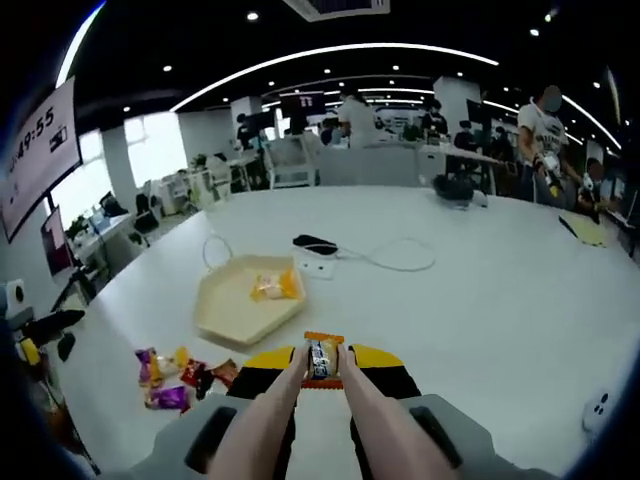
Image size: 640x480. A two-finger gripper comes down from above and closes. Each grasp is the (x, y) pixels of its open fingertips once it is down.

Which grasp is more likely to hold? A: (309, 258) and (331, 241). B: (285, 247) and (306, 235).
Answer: A

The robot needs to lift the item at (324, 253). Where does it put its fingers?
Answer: [[303, 256], [324, 238]]

